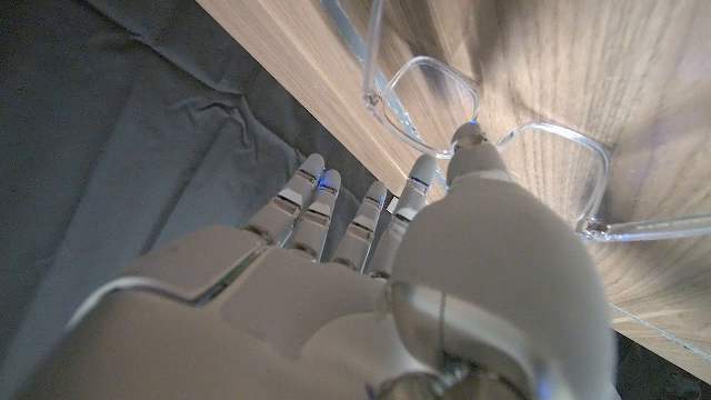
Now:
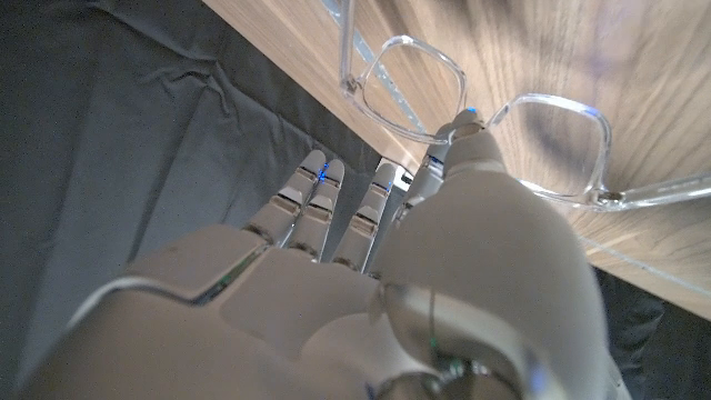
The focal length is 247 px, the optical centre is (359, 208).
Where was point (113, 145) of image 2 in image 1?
[132, 166]
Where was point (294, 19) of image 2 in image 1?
[323, 63]
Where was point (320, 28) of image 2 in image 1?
[347, 73]
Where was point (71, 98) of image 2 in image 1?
[100, 119]
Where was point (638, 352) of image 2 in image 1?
out of view
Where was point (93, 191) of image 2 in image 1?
[104, 210]
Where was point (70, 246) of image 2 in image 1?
[70, 263]
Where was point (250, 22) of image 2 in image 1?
[279, 63]
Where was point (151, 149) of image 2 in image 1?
[168, 173]
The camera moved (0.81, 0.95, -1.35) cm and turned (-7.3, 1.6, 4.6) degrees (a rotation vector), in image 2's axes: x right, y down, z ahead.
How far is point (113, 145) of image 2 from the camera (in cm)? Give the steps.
Same point in image 1: (132, 166)
Lens distortion: small
Without the rotation = (132, 166) rotated by (7.3, -1.6, -4.6) degrees = (109, 151)
Parallax in y = 151 - 145 = 6 px, too small to triangulate
Depth ≈ 32.6 cm
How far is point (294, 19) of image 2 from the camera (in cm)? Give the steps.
Same point in image 1: (323, 63)
Lens distortion: small, but non-square pixels can throw off triangulation
Depth ≈ 23.7 cm
